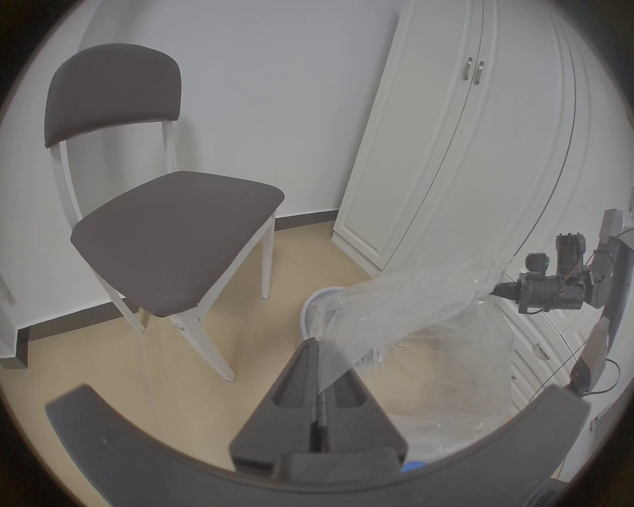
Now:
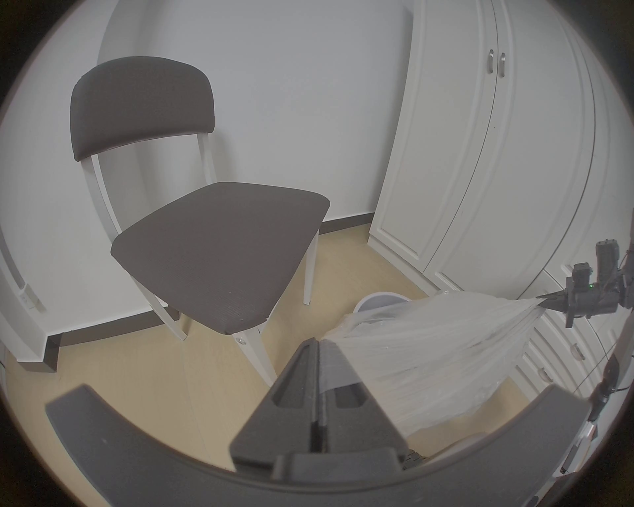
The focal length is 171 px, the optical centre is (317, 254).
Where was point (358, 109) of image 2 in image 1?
[330, 106]
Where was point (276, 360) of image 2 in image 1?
[232, 354]
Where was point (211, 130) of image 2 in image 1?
[176, 117]
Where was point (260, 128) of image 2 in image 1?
[227, 118]
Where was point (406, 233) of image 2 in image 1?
[368, 231]
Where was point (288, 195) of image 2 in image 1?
[242, 187]
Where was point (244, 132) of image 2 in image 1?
[210, 121]
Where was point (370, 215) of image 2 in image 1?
[335, 212]
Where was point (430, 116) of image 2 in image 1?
[398, 118]
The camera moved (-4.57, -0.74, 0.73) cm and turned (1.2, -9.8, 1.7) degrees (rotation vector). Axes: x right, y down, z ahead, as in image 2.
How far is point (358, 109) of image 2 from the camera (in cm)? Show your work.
Match in image 1: (330, 106)
Lens distortion: too large to triangulate
Estimated depth: about 69.5 cm
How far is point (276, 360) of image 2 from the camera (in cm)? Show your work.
Match in image 1: (232, 354)
Lens distortion: too large to triangulate
Estimated depth: about 48.9 cm
